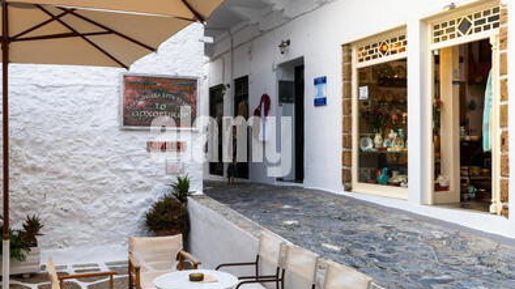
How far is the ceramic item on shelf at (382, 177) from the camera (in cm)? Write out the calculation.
Edges: (384, 167), (382, 185)
True size ≈ 28.0 cm
Apparent size = sqrt((384 - 382)^2 + (185 - 167)^2) = 18 px
Focal length ≈ 460 px
Depth = focal length * true size / apparent size = 460 * 28.0 / 18 = 715.6 cm
